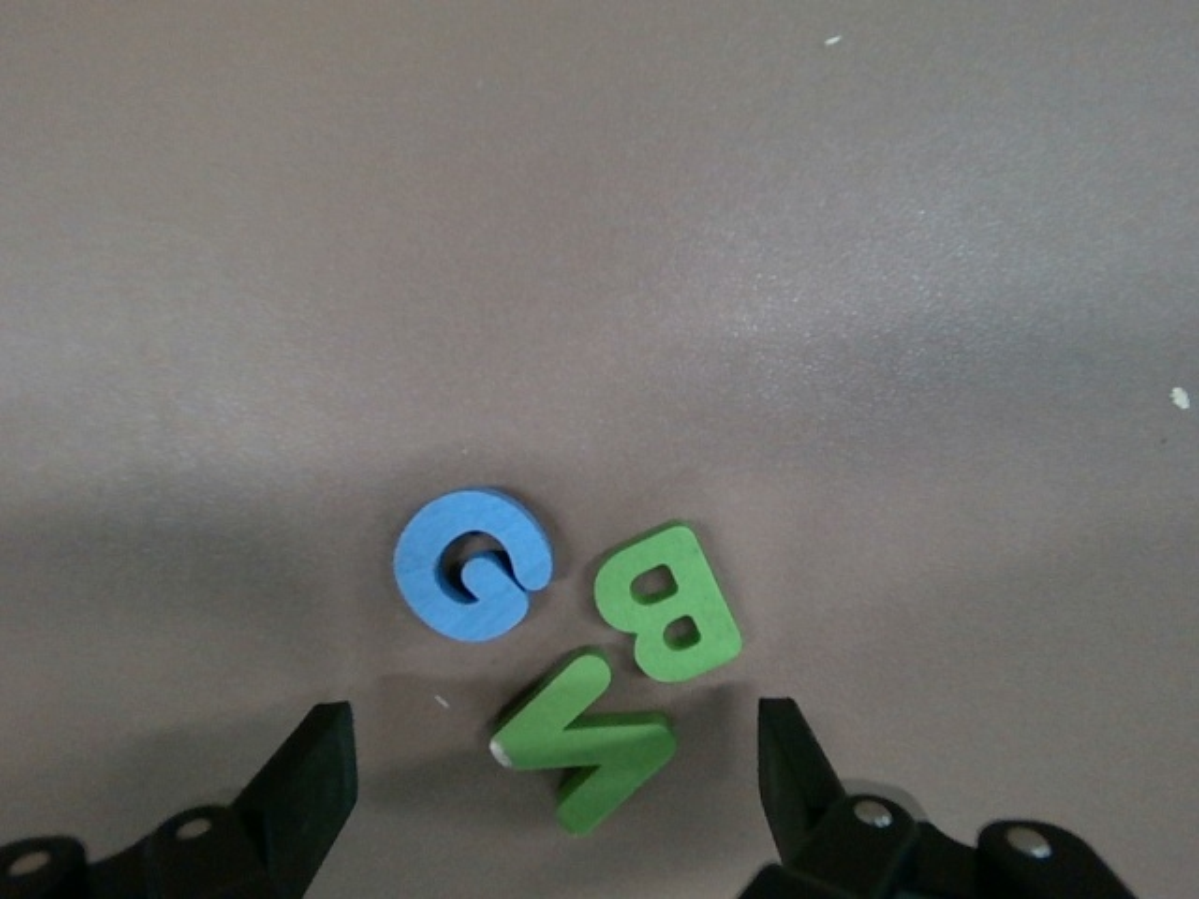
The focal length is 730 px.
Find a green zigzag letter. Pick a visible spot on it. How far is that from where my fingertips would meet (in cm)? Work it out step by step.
Where the fingertips would meet: pixel (556, 716), depth: about 16.4 cm
Green zigzag letter: pixel (619, 750), depth: about 15.3 cm
Forward = object depth - fingertip depth = 15.3 - 16.4 = -1.1 cm
Right of the fingertips: about 1.4 cm
Down from the fingertips: about 0.3 cm
Total distance = sqrt(forward^2 + right^2 + down^2) = sqrt((-1.1)^2 + 1.4^2 + 0.3^2) = 1.8 cm
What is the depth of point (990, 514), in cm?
15.9
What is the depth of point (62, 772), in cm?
16.1
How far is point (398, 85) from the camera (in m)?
0.154
